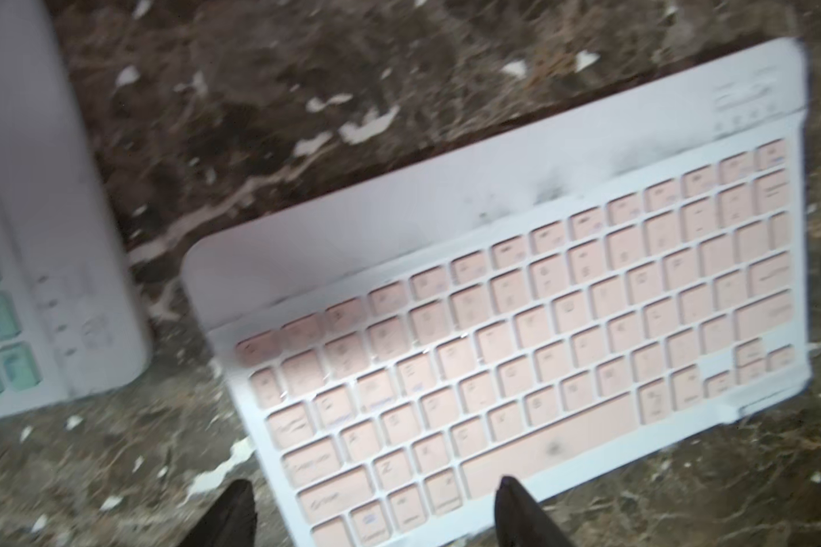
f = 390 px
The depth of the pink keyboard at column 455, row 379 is 16.2 centimeters.
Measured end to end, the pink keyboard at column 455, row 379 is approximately 24.1 centimeters.
